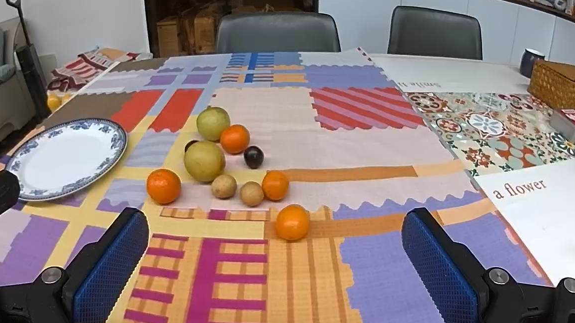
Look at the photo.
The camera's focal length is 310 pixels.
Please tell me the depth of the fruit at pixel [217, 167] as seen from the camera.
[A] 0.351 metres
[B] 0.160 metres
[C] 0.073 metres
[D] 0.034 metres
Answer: A
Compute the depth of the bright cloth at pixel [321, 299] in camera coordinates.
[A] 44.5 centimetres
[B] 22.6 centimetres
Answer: B
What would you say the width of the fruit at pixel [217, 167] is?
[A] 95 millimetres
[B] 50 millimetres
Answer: B
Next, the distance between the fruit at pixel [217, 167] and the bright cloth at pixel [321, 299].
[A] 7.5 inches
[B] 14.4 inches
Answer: A
